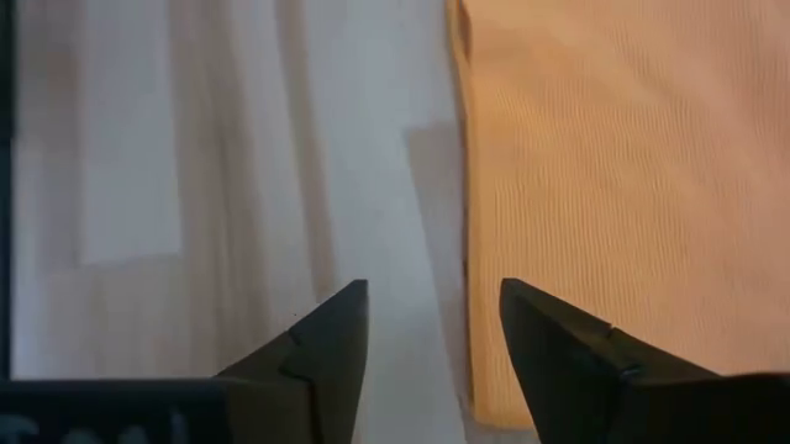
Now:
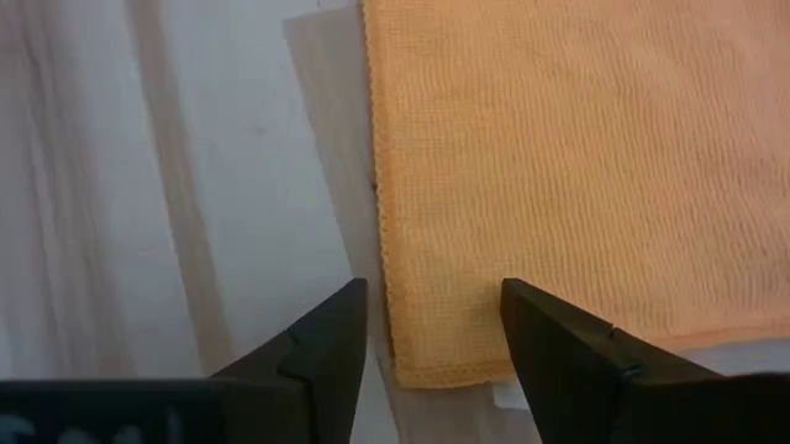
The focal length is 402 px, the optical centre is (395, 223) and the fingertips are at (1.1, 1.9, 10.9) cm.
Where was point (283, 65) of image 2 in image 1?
[401, 166]
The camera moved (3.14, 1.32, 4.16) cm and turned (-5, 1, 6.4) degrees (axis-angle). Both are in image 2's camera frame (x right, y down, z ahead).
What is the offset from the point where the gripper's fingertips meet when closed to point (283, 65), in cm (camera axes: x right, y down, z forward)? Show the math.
In image 1: (401, 166)
Lens distortion: small
Without the rotation = (401, 166) rotated by (5, -1, -6.4) degrees = (386, 130)
Shift in x = 386 - 283 = 103 px
Pixels from centre = 386 - 395 = -9 px
Depth = (focal length * move right - pixels from centre * move ahead) / shift = (402 * 3.14 - (-9) * 4.16) / 103 = (1262.28 - (-37.44)) / 103 = 1299.72 / 103 = 12.6 cm
Right of the camera = (x - centre x) * depth / focal length = (283 - 395) * 12.6 / 402 = -3.5 cm
Down from the camera = (y - centre y) * depth / focal length = (65 - 223) * 12.6 / 402 = -5.0 cm
Offset = (right, down, depth) - fingertips = (-3.5, -5.0, 12.6) - (1.1, 1.9, 10.9) = (-4.6, -6.9, 1.7) cm
If I closed now, would that point be between the fingertips? no
